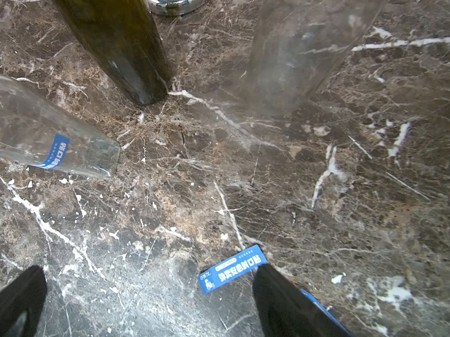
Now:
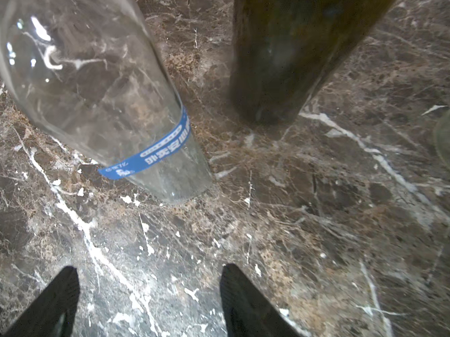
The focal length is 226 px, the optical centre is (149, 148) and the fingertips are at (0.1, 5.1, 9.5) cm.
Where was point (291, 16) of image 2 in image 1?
[102, 42]
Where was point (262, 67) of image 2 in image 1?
[118, 72]
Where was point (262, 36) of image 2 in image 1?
[102, 56]
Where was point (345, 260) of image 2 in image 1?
[205, 183]
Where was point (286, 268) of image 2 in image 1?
[171, 199]
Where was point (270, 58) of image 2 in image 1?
[117, 66]
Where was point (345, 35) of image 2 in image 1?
[137, 42]
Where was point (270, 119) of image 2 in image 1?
[150, 101]
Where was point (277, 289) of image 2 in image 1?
[167, 215]
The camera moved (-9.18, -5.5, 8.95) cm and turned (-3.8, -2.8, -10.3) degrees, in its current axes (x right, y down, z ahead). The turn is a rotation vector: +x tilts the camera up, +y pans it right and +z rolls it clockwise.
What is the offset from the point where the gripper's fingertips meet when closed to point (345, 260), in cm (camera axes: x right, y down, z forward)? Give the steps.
In image 1: (205, 183)
Lens distortion: small
Without the rotation = (205, 183) rotated by (3.8, 2.8, 10.3) degrees = (210, 179)
Parallax in x = 210 - 345 = -135 px
Pixels from centre = 210 - 149 = 61 px
Depth = (focal length * move right - pixels from centre * move ahead) / parallax = (226 * (-9.18) - 61 * 8.95) / (-135) = (-2074.68 - 545.95) / (-135) = -2620.63 / (-135) = 19.4 cm
Right of the camera ~ 16.9 cm
Down from the camera ~ 9.0 cm
Offset = (right, down, depth) - fingertips = (16.9, 9.0, 19.4) - (0.1, 5.1, 9.5) = (16.8, 3.9, 9.9) cm
Between the fingers? no
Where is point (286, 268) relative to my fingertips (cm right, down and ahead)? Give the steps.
In image 1: (171, 199)
Lens distortion: small
Without the rotation = (171, 199) rotated by (3.8, 2.8, 10.3) degrees = (174, 188)
Parallax in x = 174 - 286 = -112 px
Pixels from centre = 174 - 149 = 25 px
Depth = (focal length * move right - pixels from centre * move ahead) / parallax = (226 * (-9.18) - 25 * 8.95) / (-112) = (-2074.68 - 223.75) / (-112) = -2298.43 / (-112) = 20.5 cm
Right of the camera ~ 12.5 cm
Down from the camera ~ 10.1 cm
Offset = (right, down, depth) - fingertips = (12.5, 10.1, 20.5) - (0.1, 5.1, 9.5) = (12.4, 5.0, 11.0) cm
Between the fingers? no
